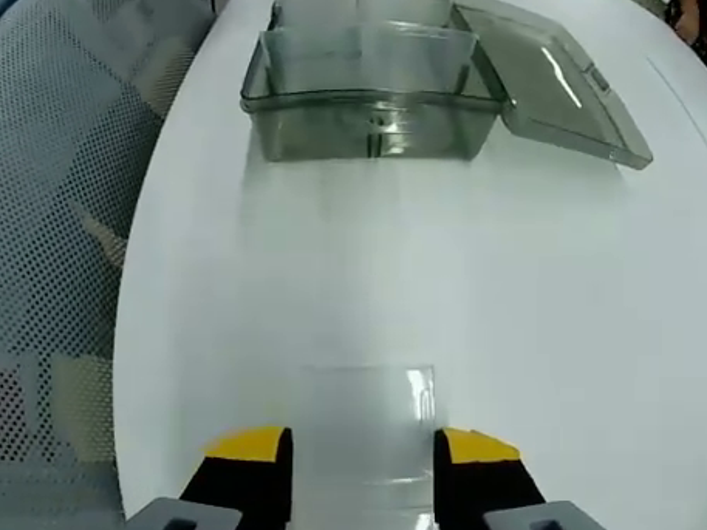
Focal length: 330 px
What's the range from the camera to the box at (378,70)? Approximately 18.9 cm.
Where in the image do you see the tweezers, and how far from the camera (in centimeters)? Not in the image.
I want to know how far the spot at pixel (322,107) is from the camera. Approximately 12.2 cm.
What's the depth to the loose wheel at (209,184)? Not in view.
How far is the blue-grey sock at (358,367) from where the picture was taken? Not in frame.
Depth estimate for the spot at pixel (328,396), please. Approximately 12.3 cm.
